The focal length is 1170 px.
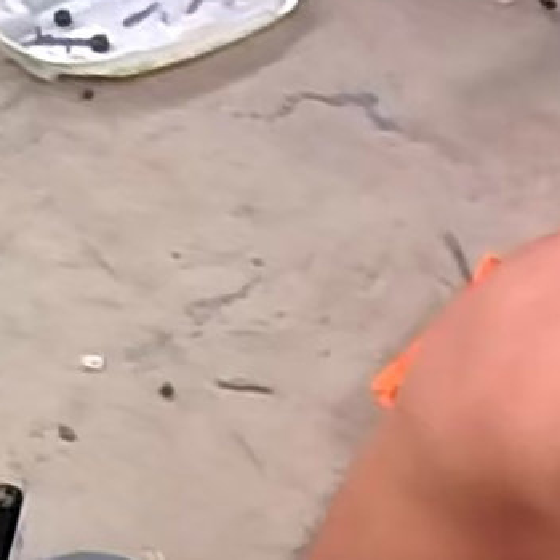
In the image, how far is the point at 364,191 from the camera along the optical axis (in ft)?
3.653

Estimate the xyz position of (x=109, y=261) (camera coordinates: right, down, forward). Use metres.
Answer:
(-0.149, -0.016, 1.019)

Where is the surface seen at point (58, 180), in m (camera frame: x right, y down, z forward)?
(-0.212, -0.095, 1.113)

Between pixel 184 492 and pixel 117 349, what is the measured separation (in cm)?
15.5

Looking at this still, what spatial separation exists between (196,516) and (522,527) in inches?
19.12

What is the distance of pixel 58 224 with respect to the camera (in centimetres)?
105.2

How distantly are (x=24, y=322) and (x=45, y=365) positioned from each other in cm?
5.3

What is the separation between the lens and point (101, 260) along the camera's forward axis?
1018 millimetres

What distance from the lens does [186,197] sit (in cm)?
108.4

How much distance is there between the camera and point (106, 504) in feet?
2.688

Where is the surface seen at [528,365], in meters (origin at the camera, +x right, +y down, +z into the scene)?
(0.068, 0.024, 0.325)

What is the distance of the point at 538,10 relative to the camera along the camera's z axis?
1370mm

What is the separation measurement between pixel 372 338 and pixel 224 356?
0.406ft

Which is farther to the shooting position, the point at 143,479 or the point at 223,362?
the point at 223,362

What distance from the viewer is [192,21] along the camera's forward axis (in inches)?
51.40

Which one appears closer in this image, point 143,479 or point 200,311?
point 143,479

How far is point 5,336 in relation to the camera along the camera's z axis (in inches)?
37.24

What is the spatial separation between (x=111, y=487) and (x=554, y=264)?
1.800 ft

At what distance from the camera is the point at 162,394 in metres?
0.909

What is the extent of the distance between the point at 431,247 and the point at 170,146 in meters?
0.282
